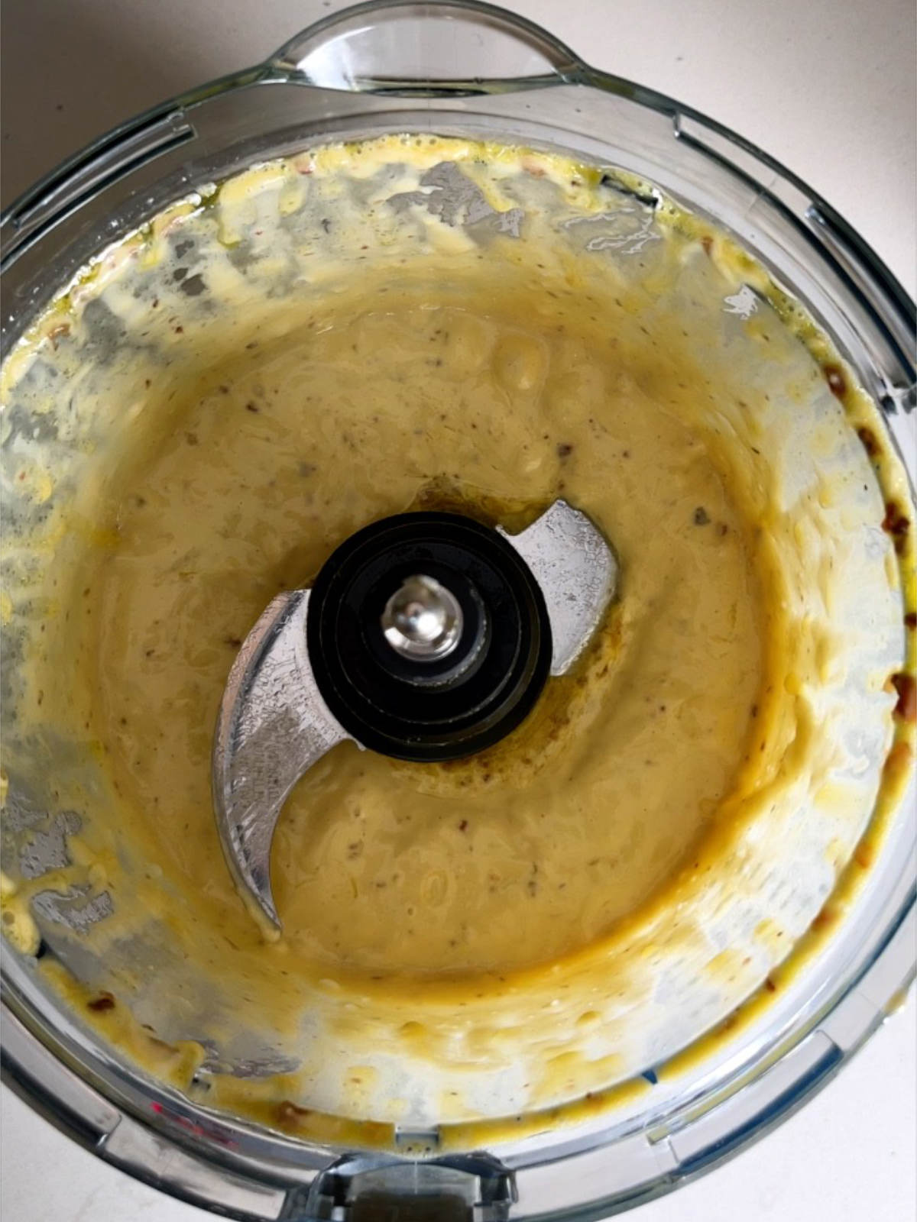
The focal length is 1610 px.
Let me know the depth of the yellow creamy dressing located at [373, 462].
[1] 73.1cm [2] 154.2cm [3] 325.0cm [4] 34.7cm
[4] 34.7cm
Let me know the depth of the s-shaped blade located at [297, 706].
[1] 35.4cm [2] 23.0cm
[1] 35.4cm
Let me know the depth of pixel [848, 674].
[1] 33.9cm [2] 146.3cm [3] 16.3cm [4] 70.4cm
[1] 33.9cm
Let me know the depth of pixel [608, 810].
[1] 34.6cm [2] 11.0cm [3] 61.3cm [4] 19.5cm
[1] 34.6cm
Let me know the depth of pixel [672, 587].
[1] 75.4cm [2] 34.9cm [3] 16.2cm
[2] 34.9cm
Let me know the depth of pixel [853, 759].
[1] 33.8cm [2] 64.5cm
[1] 33.8cm
